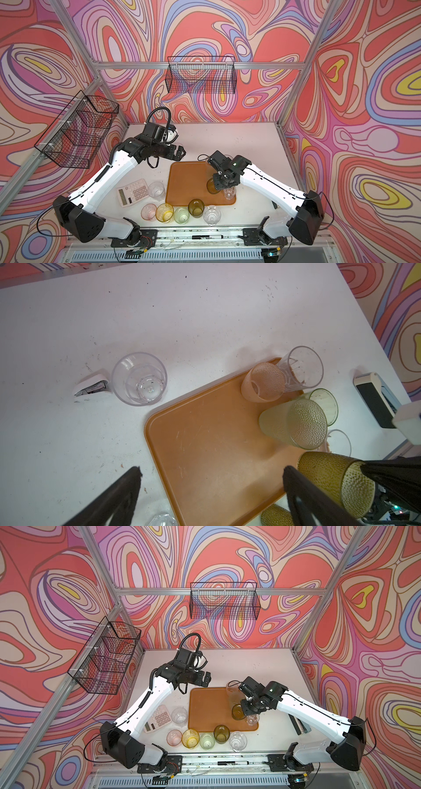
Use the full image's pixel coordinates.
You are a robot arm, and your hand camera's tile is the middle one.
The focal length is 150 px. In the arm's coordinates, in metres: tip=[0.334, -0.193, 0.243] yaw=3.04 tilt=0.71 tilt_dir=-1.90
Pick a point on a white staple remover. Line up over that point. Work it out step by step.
White staple remover: at (91, 388)
Where the gripper would land: (189, 443)
Error right in the picture ≈ -0.188 m
Error up in the picture ≈ 0.099 m
Picture right, in the arm's axes = (cos(yaw), sin(yaw)) = (cos(3.04), sin(3.04)) = (-0.995, 0.101)
Picture up, in the arm's axes = (-sin(yaw), cos(yaw)) = (-0.101, -0.995)
Move = error right × picture right + error up × picture up = -0.188 × (-0.995, 0.101) + 0.099 × (-0.101, -0.995) = (0.177, -0.117) m
Target = tip + move = (0.334, -0.193) + (0.177, -0.117) = (0.511, -0.310) m
Length of the move = √(0.177² + (-0.117)²) = 0.212 m
Lined up already (within 0.02 m)? 0.212 ≥ 0.02, so no
